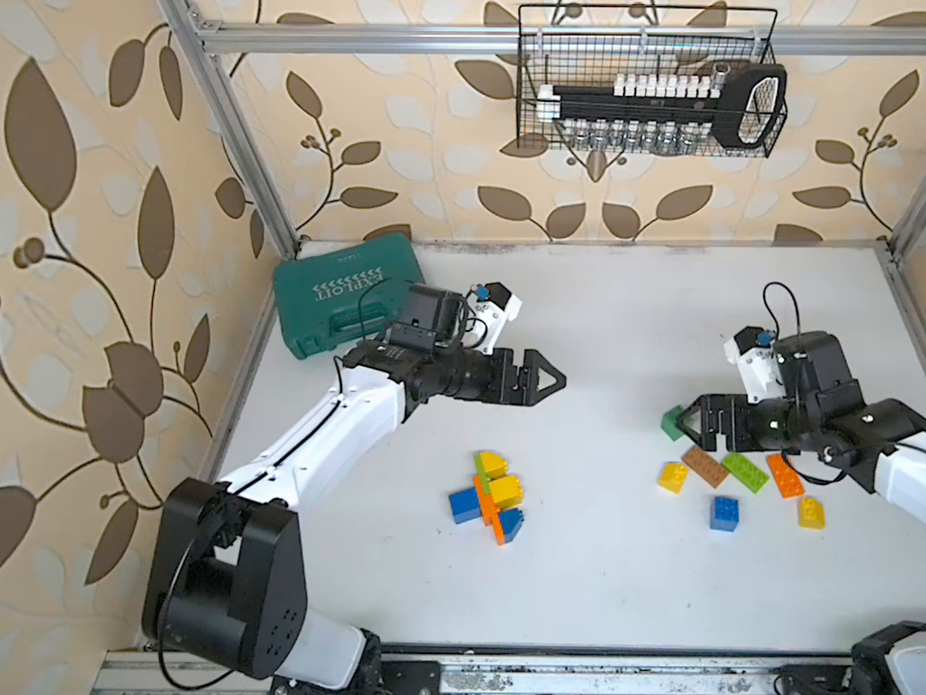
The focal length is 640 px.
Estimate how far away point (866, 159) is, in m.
1.119
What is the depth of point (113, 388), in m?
0.790
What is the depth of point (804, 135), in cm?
107.4
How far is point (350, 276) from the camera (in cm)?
111.3
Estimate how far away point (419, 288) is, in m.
0.681
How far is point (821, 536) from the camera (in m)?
0.877
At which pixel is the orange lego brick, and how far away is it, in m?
(492, 512), 0.874 m
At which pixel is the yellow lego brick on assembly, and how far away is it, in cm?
(507, 491), 89.6 cm
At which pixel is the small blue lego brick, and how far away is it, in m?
(466, 505), 0.882 m
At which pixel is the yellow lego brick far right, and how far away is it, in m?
(811, 512), 0.874 m
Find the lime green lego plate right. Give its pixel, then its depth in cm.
(742, 468), 93.4 cm
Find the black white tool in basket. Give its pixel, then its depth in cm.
(747, 104), 84.8 cm
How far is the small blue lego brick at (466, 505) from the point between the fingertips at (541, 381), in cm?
20.9
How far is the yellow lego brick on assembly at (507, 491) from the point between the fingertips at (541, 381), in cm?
17.7
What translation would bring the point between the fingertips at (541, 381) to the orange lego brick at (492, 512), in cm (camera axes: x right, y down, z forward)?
-6.8, 18.2, 3.6
